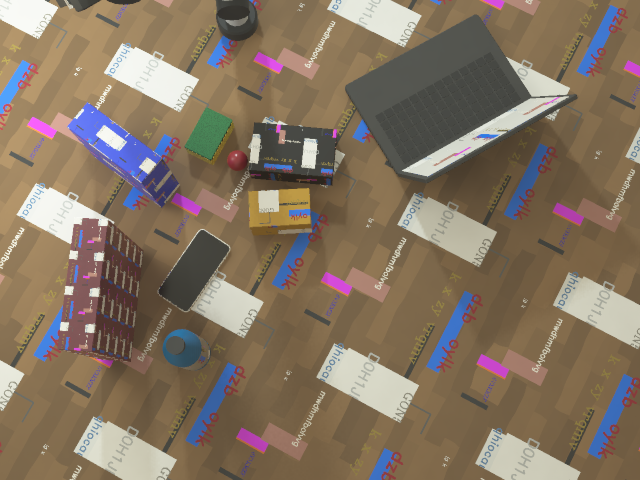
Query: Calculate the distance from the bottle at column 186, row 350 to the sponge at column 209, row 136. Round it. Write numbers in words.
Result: Forty-four centimetres.
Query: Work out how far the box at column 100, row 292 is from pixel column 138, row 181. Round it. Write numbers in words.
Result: Twenty-three centimetres.
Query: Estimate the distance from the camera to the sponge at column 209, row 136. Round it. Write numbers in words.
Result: One hundred sixty-eight centimetres.
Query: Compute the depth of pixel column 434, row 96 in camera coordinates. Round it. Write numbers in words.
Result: One hundred seventy-two centimetres.
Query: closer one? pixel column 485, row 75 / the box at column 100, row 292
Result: The box at column 100, row 292.
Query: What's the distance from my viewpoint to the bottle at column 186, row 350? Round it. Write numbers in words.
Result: One hundred forty-seven centimetres.
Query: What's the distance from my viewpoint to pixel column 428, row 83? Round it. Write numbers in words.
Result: One hundred seventy-three centimetres.
